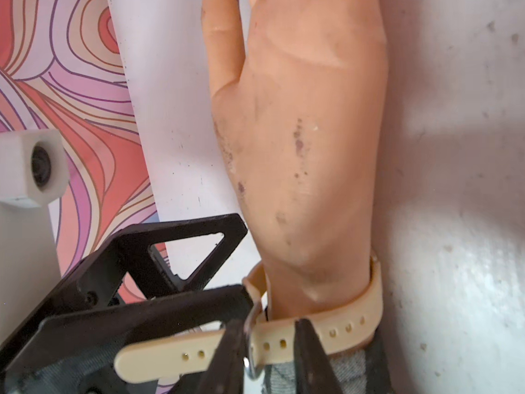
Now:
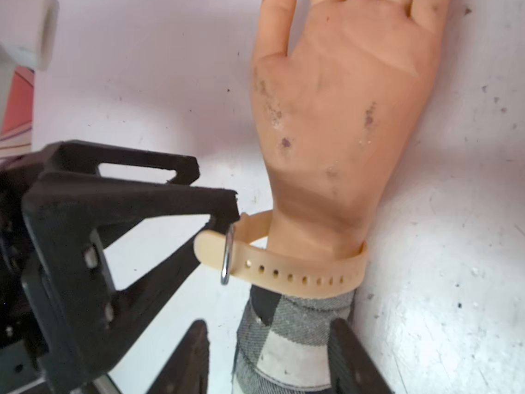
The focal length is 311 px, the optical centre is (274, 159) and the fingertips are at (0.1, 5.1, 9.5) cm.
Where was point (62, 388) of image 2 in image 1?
out of view
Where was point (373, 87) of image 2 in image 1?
[297, 98]
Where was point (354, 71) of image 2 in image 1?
[282, 82]
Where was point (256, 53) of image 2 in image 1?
[211, 91]
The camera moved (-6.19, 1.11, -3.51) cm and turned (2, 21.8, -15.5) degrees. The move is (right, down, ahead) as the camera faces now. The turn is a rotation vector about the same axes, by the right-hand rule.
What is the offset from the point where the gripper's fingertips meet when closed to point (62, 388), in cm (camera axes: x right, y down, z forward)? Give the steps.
In image 1: out of view, so can't triangulate
Estimated depth ≈ 11.0 cm
Right of the camera ≈ -7.5 cm
Down from the camera ≈ 7.6 cm
Offset = (right, down, depth) - fingertips = (-7.5, 7.6, 11.0) - (0.1, 5.1, 9.5) = (-7.6, 2.5, 1.5) cm
Is that point where the fingertips would close? no
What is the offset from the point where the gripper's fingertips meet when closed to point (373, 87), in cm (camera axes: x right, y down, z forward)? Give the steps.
In image 1: (297, 98)
Lens distortion: small
With the camera's turn undone = (297, 98) rotated by (-2, -21.8, 15.5) degrees = (192, 99)
Disparity in x = 192 - 373 = -181 px
Pixels from centre = 192 - 274 = -82 px
Depth = (focal length * move right - pixels from centre * move ahead) / disparity = (311 * (-6.19) - (-82) * (-3.51)) / (-181) = (-1925.09 - 287.82) / (-181) = -2212.91 / (-181) = 12.2 cm
Right of the camera ≈ 4.0 cm
Down from the camera ≈ -2.7 cm
Offset = (right, down, depth) - fingertips = (4.0, -2.7, 12.2) - (0.1, 5.1, 9.5) = (3.9, -7.8, 2.7) cm
Is that point where the fingertips would close? no
